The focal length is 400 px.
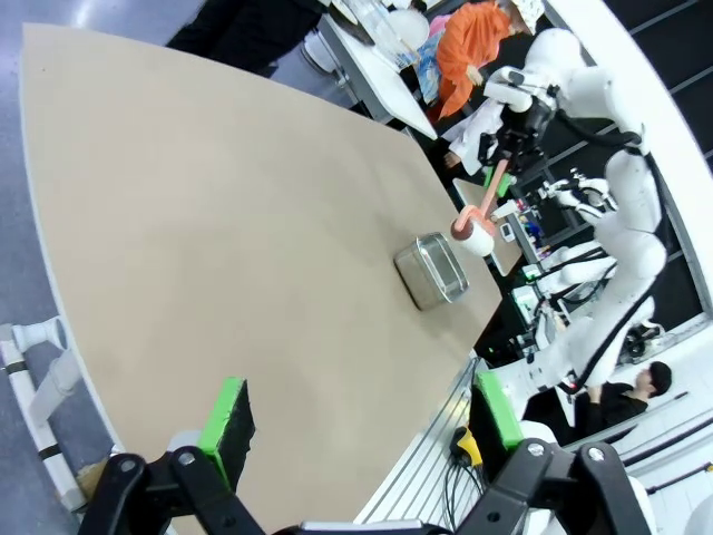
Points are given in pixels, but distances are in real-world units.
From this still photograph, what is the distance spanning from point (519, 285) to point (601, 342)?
1.453 metres

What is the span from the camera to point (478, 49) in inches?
70.11

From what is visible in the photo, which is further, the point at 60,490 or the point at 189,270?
the point at 60,490

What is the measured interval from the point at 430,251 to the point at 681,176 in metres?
4.215

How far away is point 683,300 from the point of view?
3741 millimetres

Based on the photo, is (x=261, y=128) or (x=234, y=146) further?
(x=261, y=128)

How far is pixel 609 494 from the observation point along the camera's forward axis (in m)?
0.078

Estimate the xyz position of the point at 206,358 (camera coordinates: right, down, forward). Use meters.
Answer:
(-0.120, 0.068, 0.308)

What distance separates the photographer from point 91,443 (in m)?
0.851

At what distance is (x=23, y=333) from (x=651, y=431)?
3886mm

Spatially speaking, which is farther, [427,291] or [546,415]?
[546,415]

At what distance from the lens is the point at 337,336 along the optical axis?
0.462 m

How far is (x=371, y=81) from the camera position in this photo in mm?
1324

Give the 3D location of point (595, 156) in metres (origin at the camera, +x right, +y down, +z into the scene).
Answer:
(2.805, -1.372, 4.022)

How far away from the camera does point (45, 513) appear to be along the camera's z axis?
632mm

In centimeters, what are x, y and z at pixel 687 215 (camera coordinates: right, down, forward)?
(356.5, -62.5, 326.2)

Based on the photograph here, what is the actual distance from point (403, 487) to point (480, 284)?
61.0cm

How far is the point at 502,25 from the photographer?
170.4 cm

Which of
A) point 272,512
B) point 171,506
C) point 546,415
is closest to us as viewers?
point 171,506

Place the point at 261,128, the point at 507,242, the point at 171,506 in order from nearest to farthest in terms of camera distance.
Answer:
the point at 171,506 → the point at 261,128 → the point at 507,242

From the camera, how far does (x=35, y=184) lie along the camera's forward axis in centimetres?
23.5

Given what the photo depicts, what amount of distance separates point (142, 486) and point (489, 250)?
2.148 ft

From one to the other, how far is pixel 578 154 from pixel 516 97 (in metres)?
4.436
